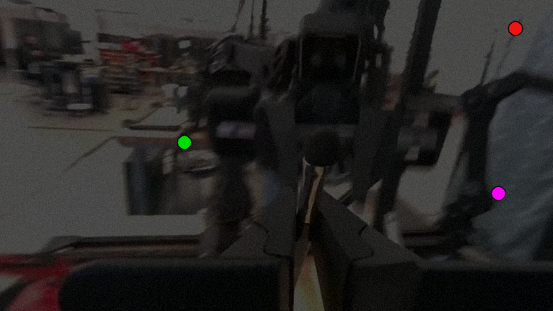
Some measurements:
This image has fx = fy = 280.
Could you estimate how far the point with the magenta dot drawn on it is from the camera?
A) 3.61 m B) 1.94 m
B
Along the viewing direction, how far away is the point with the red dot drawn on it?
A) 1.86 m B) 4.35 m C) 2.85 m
A
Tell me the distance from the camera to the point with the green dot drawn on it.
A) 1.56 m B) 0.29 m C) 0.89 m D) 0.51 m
A
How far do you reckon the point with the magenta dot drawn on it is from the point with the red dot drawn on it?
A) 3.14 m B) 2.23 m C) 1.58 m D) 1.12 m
D
